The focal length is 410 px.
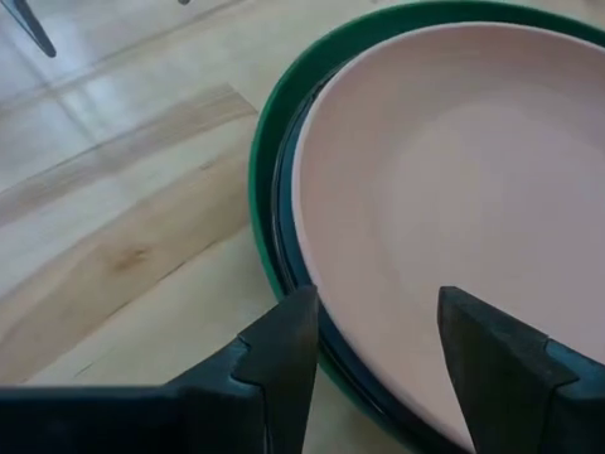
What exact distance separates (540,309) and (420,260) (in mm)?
54

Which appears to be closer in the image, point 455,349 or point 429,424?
point 455,349

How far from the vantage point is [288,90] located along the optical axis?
0.185 meters

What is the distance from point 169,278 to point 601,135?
215mm

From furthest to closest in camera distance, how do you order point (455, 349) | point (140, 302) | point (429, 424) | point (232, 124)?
point (232, 124) → point (140, 302) → point (429, 424) → point (455, 349)

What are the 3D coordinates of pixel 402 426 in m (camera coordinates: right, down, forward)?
(0.029, 0.058, 0.116)

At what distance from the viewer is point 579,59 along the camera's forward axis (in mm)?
185

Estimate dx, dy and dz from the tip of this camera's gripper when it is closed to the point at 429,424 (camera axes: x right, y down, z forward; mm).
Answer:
(14, 35, 3)

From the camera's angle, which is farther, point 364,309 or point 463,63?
point 463,63

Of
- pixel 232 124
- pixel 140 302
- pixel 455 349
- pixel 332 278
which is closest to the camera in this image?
pixel 455 349

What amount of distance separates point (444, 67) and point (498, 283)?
10.4 cm

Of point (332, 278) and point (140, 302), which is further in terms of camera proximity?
point (140, 302)

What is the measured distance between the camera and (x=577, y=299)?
0.531 feet

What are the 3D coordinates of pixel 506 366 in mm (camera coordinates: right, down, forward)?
(36, 24, 68)

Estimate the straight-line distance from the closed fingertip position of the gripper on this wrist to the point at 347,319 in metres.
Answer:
0.017

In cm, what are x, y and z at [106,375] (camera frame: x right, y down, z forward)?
(-7.4, 5.6, 16.2)

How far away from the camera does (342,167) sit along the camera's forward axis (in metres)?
0.168

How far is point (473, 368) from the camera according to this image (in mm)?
80

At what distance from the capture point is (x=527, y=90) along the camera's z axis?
195mm

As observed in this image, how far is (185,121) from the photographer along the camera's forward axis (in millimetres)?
226

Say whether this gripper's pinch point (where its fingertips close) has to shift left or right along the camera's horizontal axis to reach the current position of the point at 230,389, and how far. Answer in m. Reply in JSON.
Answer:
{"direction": "left", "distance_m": 0.031}

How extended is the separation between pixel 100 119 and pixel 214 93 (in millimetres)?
61

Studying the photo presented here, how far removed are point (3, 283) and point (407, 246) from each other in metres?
0.169

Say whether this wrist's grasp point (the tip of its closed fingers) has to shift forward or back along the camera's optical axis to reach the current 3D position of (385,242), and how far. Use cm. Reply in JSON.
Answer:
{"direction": "forward", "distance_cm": 6.1}

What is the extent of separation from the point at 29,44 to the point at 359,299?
0.245 m

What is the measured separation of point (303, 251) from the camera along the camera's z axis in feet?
0.428

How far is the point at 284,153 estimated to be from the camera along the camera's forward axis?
6.62 inches
